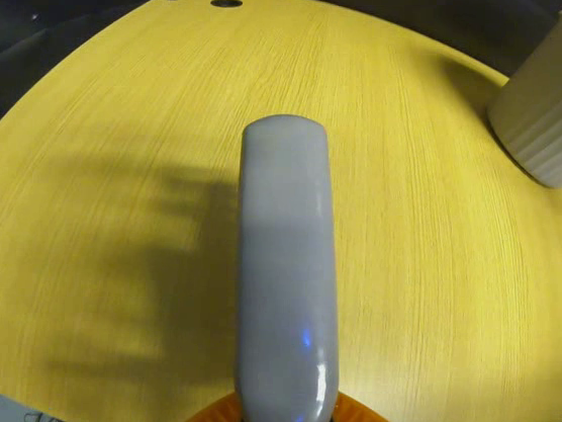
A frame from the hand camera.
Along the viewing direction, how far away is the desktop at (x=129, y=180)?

24.6 centimetres or so.

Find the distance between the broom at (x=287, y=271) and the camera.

The broom at (x=287, y=271) sits about 10.6 centimetres away.

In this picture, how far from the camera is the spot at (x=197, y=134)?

Roughly 27.9 centimetres.

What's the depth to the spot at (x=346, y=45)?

Estimated at 40.0 centimetres.

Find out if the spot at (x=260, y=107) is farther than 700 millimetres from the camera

No

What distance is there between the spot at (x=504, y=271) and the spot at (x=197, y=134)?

About 33.4 centimetres, straight-line.

